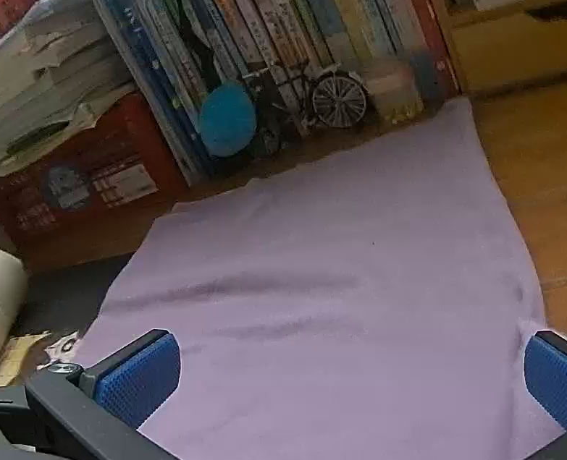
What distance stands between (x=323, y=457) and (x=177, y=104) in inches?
19.16

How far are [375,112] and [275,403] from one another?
39.7cm

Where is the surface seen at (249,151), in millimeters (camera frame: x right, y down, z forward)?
(-41, -93, 645)

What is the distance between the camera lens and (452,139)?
0.458m

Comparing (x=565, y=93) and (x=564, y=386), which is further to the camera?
(x=565, y=93)

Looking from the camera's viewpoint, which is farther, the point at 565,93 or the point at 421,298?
the point at 565,93

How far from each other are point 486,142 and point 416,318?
0.703 feet

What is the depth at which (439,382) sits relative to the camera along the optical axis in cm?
25.5

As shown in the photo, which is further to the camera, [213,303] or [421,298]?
[213,303]

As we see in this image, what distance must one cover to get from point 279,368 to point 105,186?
47.9 cm

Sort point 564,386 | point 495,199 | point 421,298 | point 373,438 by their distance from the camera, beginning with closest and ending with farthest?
point 564,386 → point 373,438 → point 421,298 → point 495,199

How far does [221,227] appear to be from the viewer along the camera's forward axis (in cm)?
51.5

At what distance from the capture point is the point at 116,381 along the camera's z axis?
0.107 m

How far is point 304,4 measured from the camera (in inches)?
22.32

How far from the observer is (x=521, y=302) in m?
0.272

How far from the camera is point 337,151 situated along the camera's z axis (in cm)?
55.0

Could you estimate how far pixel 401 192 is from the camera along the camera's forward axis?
0.424 m

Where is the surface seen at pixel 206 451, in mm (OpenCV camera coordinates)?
(-45, 123, 282)

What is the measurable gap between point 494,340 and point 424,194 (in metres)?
0.167

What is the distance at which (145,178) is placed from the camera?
0.680m

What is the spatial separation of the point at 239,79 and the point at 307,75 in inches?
3.10

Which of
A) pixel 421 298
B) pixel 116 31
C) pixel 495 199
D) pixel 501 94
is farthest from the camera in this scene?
pixel 116 31

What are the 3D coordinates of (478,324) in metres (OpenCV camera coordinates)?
(0.103, 0.052, 0.275)
